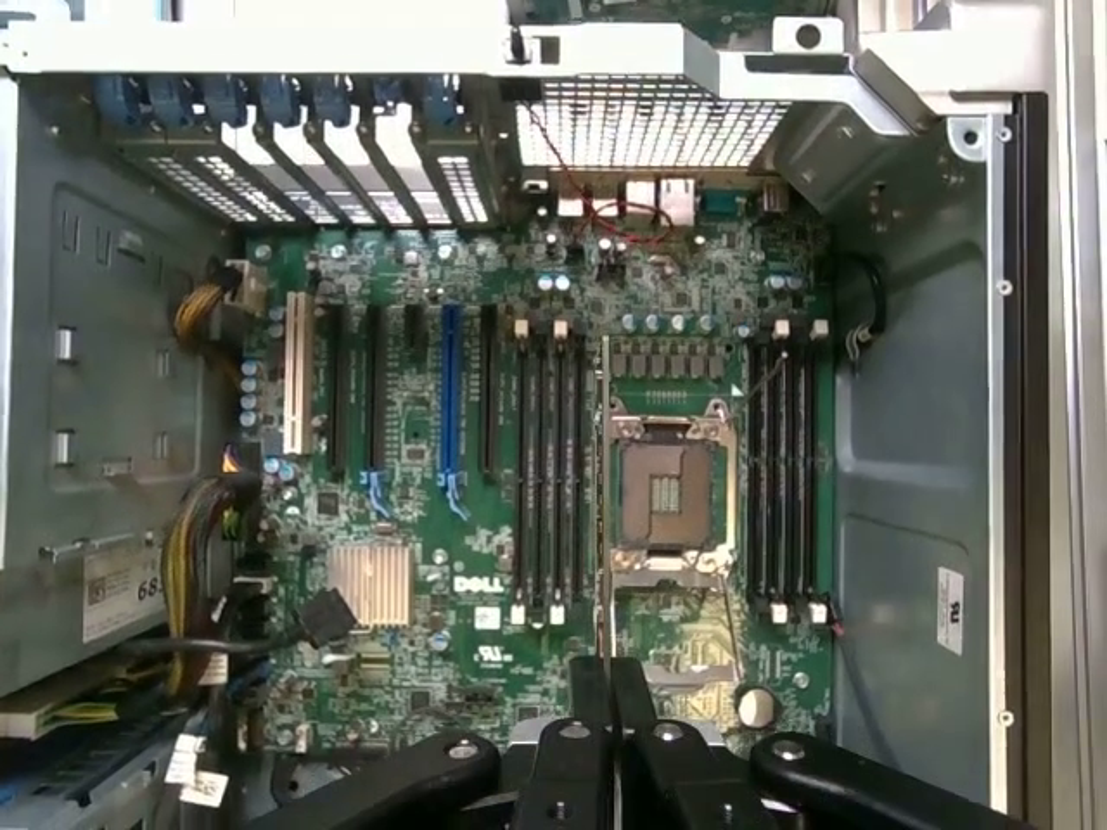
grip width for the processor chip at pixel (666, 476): 48 mm
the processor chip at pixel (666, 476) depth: 368 mm
